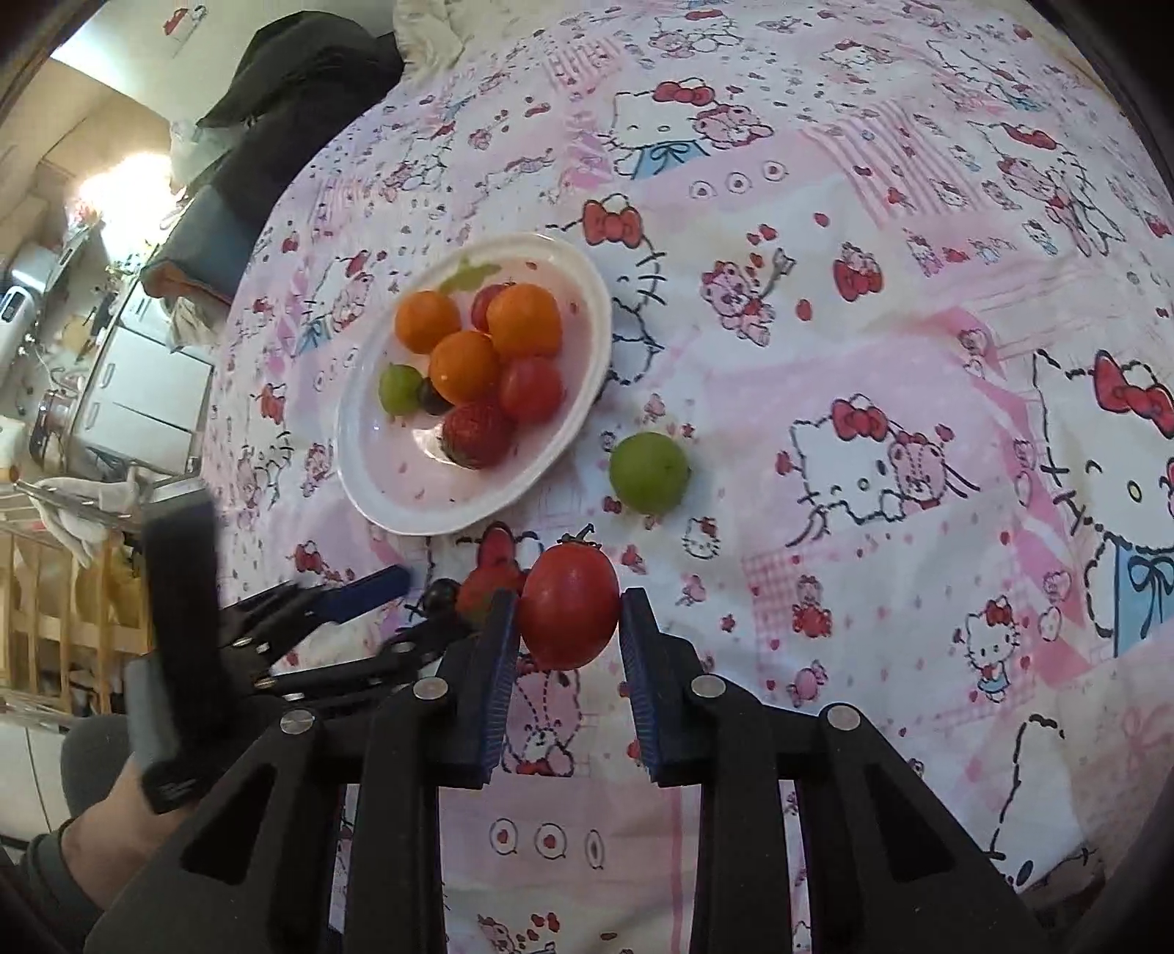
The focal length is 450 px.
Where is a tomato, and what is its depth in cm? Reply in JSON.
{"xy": [569, 611], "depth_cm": 11.4}
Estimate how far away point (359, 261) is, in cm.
36.0
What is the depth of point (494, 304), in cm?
22.5
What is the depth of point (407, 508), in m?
0.240
